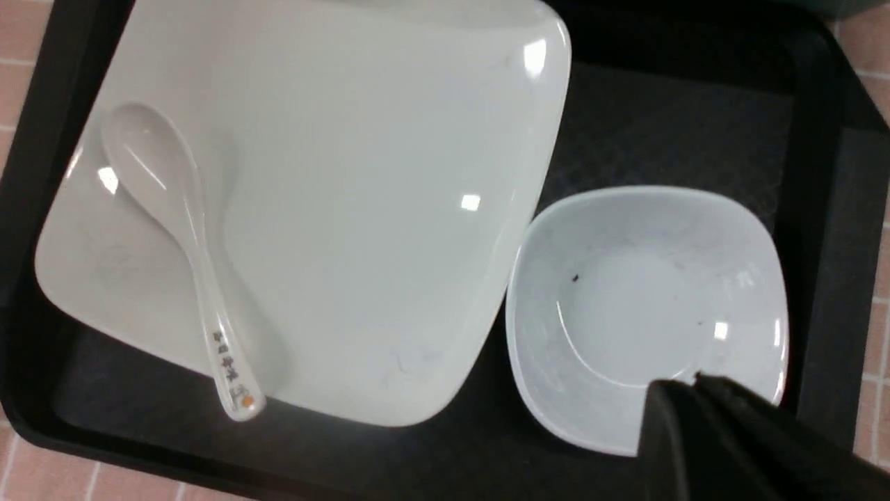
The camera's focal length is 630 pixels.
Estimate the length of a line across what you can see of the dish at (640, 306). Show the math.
Physical size: about 12.9 cm
Edges: (506, 341), (785, 293)
Size in the image = sqrt((785 - 506)^2 + (341 - 293)^2) = 283 px
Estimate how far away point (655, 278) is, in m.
0.32
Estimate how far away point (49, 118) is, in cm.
33.4
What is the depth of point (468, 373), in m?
0.30
